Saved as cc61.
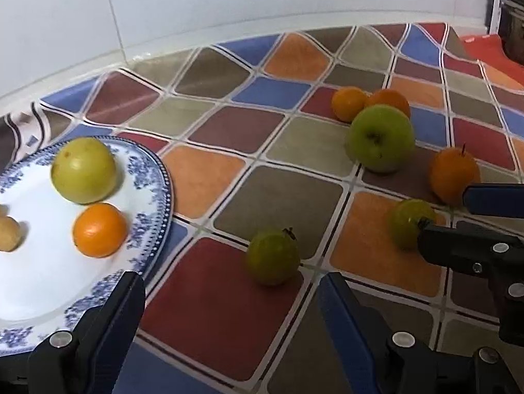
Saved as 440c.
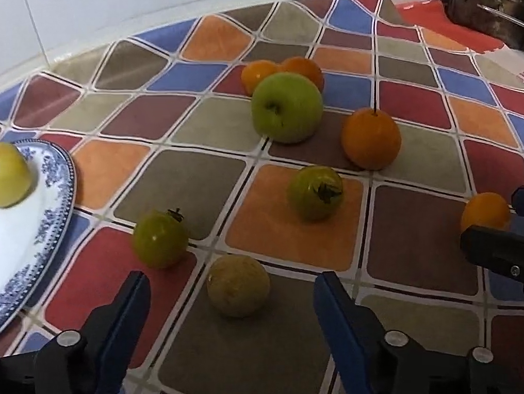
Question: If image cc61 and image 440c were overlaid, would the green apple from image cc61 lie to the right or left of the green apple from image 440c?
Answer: Right.

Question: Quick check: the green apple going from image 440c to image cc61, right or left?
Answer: Right.

